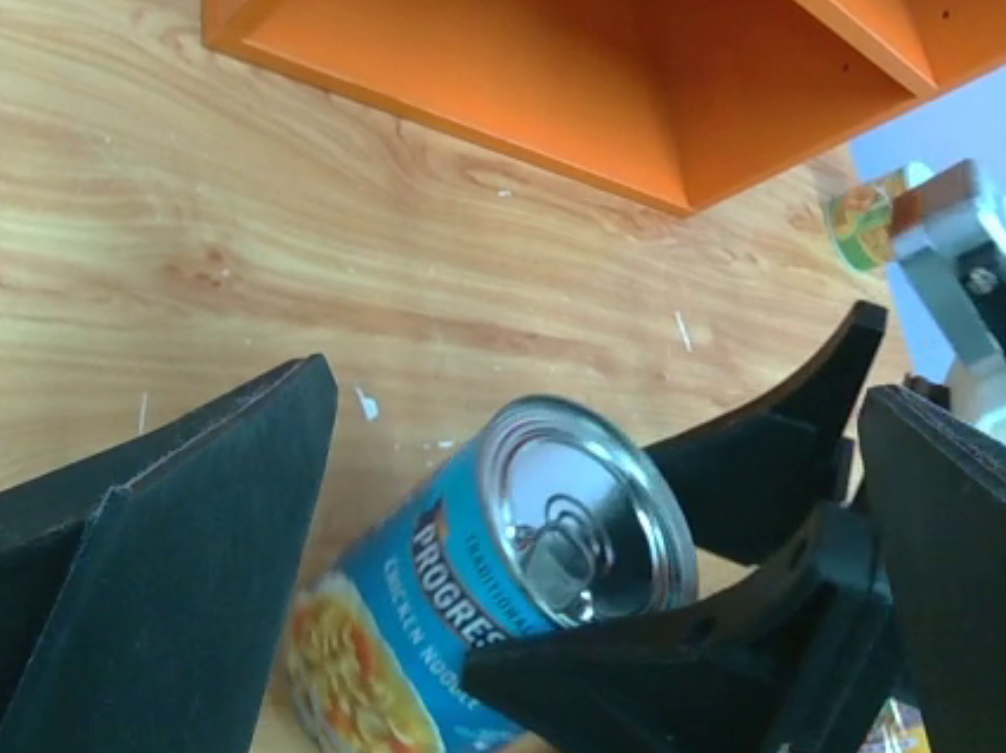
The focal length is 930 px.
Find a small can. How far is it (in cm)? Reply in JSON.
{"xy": [549, 525], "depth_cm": 25.8}
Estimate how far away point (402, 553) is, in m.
0.261
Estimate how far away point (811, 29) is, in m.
0.581
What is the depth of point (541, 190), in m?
0.525
